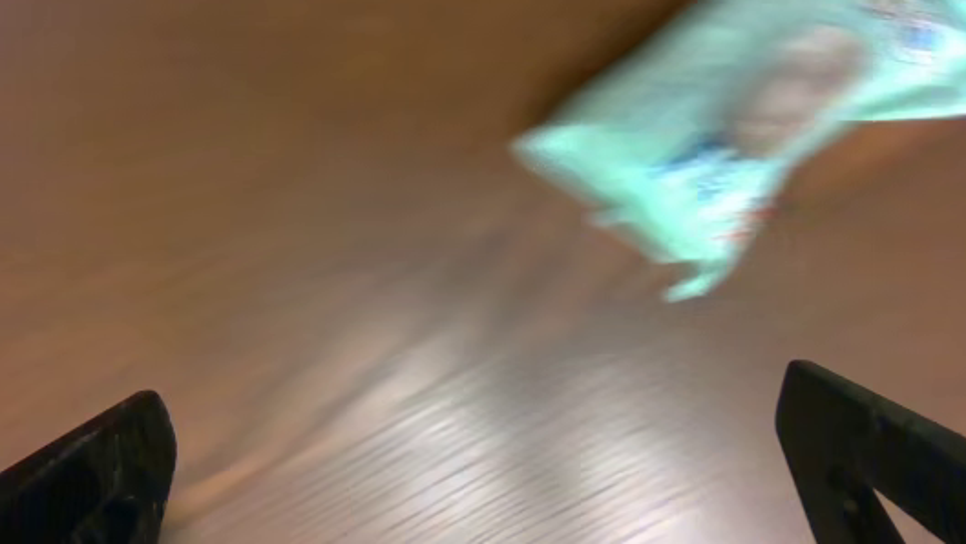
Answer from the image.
Operator: how much distance between gripper fingers and the green packet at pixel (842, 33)
[inches]
Robot: roughly 7 inches
